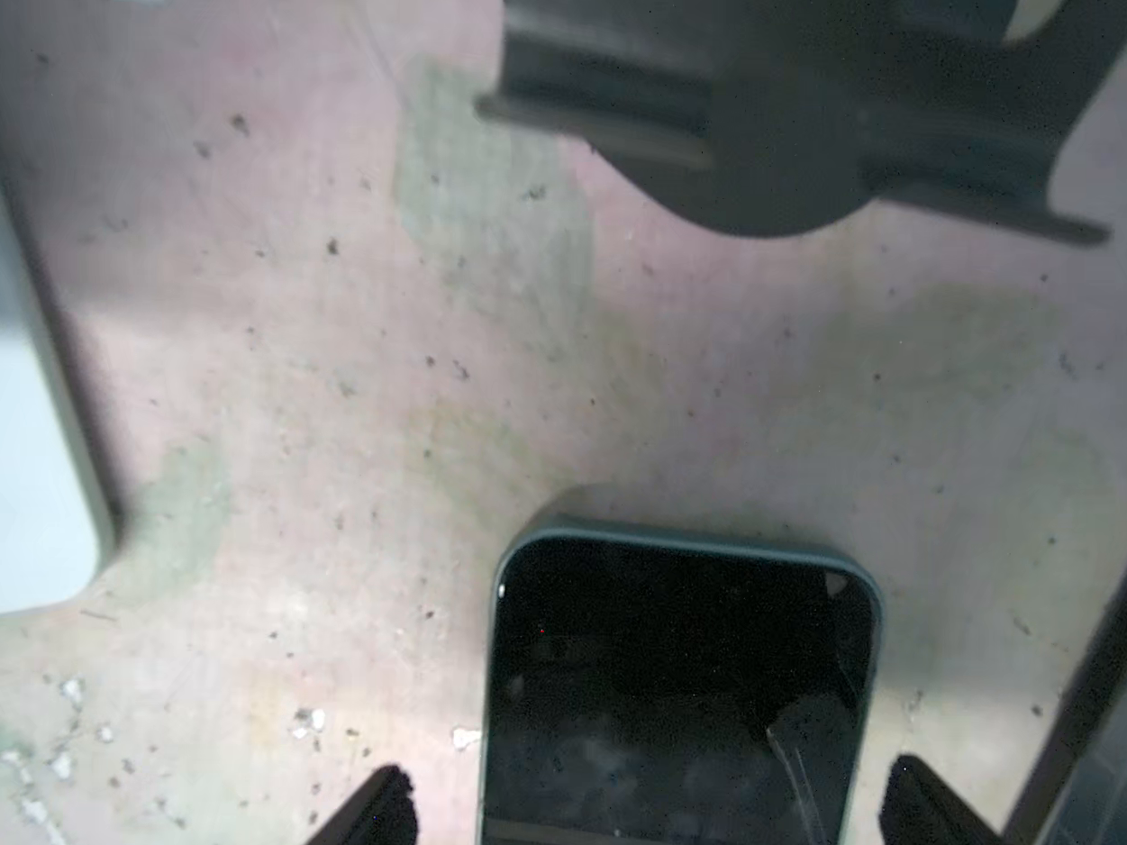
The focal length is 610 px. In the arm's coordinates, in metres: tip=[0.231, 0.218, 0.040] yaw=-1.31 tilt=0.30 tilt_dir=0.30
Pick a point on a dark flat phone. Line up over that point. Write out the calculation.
Dark flat phone: pixel (677, 722)
Going straight down, the gripper lands at: (634, 705)
Offset right in the picture ~ 0.008 m
Offset up in the picture ~ -0.003 m
Picture right, in the arm's axes = (cos(yaw), sin(yaw)) = (cos(-1.31), sin(-1.31)) = (0.258, -0.966)
Picture up, in the arm's axes = (-sin(yaw), cos(yaw)) = (0.966, 0.258)
Move = offset right * picture right + offset up * picture up = 0.008 * (0.258, -0.966) + (-0.003) * (0.966, 0.258) = (-0.001, -0.009) m
Goal = tip + move = (0.231, 0.218) + (-0.001, -0.009) = (0.230, 0.209) m
Length of the move = sqrt((-0.001)**2 + (-0.009)**2) = 0.009 m
Lined up already (within 0.02 m)? 0.009 < 0.02, so yes
